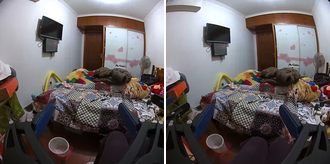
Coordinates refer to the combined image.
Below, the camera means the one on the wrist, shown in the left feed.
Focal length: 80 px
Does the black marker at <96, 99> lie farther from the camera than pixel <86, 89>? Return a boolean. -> False
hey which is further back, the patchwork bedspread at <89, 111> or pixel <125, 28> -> pixel <125, 28>
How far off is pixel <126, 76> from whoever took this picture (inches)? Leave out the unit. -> 33.3
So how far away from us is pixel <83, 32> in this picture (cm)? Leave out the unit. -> 293.2
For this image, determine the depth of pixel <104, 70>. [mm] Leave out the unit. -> 1205
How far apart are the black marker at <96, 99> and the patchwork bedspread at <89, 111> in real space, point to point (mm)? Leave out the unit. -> 144
